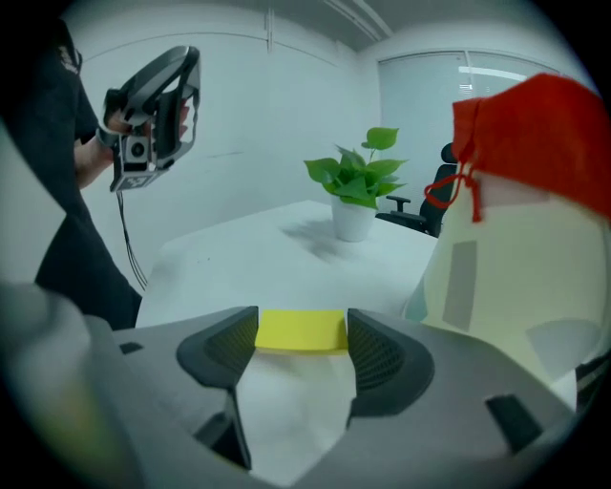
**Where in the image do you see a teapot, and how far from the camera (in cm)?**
not in this picture

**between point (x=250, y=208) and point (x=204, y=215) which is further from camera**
point (x=250, y=208)

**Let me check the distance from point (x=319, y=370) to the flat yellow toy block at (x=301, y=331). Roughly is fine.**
6 cm

